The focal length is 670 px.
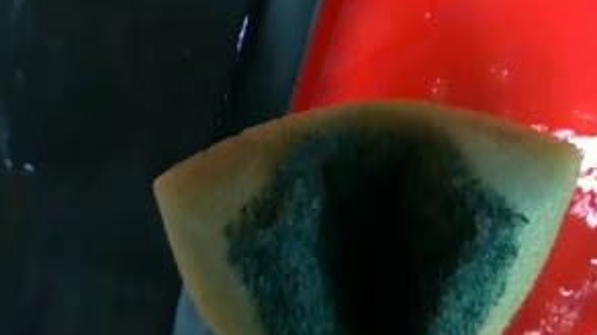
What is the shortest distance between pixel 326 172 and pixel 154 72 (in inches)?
4.70

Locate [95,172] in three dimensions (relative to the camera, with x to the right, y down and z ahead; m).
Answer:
(-0.057, 0.001, 0.197)

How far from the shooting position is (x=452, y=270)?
76 mm

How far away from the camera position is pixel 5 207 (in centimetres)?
19.4

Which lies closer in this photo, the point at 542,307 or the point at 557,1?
the point at 557,1

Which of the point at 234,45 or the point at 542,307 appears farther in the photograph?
the point at 542,307

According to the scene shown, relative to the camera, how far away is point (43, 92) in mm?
188

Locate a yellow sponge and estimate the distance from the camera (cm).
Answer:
[375, 242], 8.3 cm

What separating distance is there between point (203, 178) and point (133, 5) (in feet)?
0.367

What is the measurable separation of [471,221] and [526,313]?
0.204 m

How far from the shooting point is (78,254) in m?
0.203

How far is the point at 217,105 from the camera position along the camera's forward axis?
0.201 meters

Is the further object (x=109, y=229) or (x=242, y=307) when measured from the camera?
(x=109, y=229)

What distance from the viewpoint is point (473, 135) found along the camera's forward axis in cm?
8.8

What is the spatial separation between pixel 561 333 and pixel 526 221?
219 mm

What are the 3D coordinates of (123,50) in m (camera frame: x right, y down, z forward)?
(-0.048, -0.033, 0.190)

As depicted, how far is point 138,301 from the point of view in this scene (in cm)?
21.2

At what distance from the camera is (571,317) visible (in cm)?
27.0
